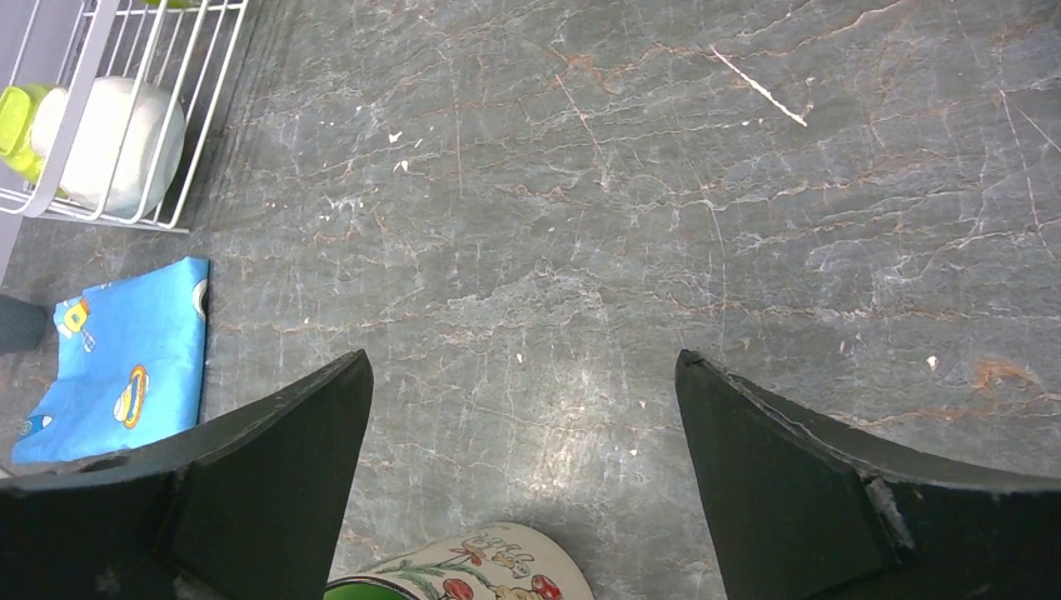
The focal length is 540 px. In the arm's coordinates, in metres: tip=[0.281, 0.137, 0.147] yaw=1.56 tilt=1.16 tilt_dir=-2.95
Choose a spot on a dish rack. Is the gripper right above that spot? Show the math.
Dish rack: at (74, 105)
Spot straight below the gripper: (640, 391)
Offset right in the picture ≈ -0.335 m
Offset up in the picture ≈ 0.187 m
Picture right, in the arm's axes = (cos(yaw), sin(yaw)) = (cos(1.56), sin(1.56)) = (0.011, 1.000)
Picture up, in the arm's axes = (-sin(yaw), cos(yaw)) = (-1.000, 0.011)
Move = offset right · picture right + offset up · picture up = -0.335 · (0.011, 1.000) + 0.187 · (-1.000, 0.011) = (-0.191, -0.333) m
Target = tip + move = (0.281, 0.137) + (-0.191, -0.333) = (0.090, -0.196) m
Distance to move = √((-0.191)² + (-0.333)²) = 0.384 m
Lined up (within 0.02 m)? 0.384 ≥ 0.02, so no
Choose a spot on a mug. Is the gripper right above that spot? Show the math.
Mug: at (482, 569)
Spot straight below the gripper: (640, 391)
Offset right in the picture ≈ -0.050 m
Offset up in the picture ≈ -0.074 m
Picture right, in the arm's axes = (cos(yaw), sin(yaw)) = (cos(1.56), sin(1.56)) = (0.011, 1.000)
Picture up, in the arm's axes = (-sin(yaw), cos(yaw)) = (-1.000, 0.011)
Move = offset right · picture right + offset up · picture up = -0.050 · (0.011, 1.000) + (-0.074) · (-1.000, 0.011) = (0.073, -0.051) m
Target = tip + move = (0.281, 0.137) + (0.073, -0.051) = (0.354, 0.086) m
Distance to move = √(0.073² + (-0.051)²) = 0.089 m
Lined up (within 0.02 m)? 0.089 ≥ 0.02, so no
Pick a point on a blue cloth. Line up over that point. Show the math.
Blue cloth: at (126, 351)
Spot straight below the gripper: (640, 391)
Offset right in the picture ≈ -0.419 m
Offset up in the picture ≈ 0.043 m
Picture right, in the arm's axes = (cos(yaw), sin(yaw)) = (cos(1.56), sin(1.56)) = (0.011, 1.000)
Picture up, in the arm's axes = (-sin(yaw), cos(yaw)) = (-1.000, 0.011)
Move = offset right · picture right + offset up · picture up = -0.419 · (0.011, 1.000) + 0.043 · (-1.000, 0.011) = (-0.048, -0.419) m
Target = tip + move = (0.281, 0.137) + (-0.048, -0.419) = (0.233, -0.282) m
Distance to move = √((-0.048)² + (-0.419)²) = 0.422 m
Lined up before moving (within 0.02 m)? 0.422 ≥ 0.02, so no
